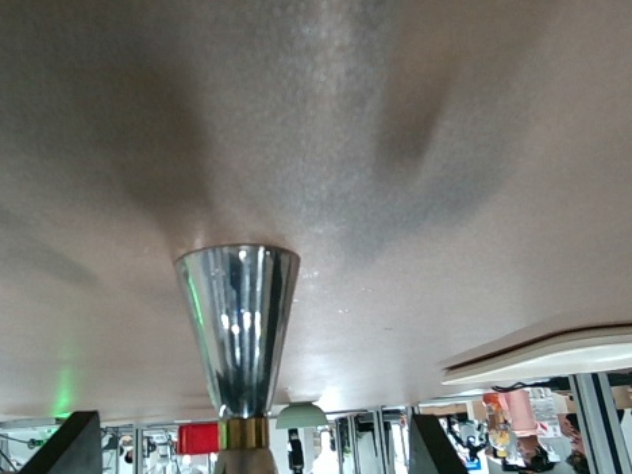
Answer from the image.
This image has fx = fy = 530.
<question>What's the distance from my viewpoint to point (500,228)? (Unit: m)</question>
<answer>Close to 0.155 m.</answer>
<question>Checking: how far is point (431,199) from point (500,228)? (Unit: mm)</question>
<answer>Roughly 37 mm.</answer>
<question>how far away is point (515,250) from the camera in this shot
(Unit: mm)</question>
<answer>Roughly 178 mm.</answer>
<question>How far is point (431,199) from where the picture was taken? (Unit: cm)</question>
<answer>12.9 cm, roughly.</answer>
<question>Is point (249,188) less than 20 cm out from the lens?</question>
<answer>yes</answer>
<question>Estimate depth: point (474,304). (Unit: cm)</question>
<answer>About 26.2 cm from the camera.</answer>
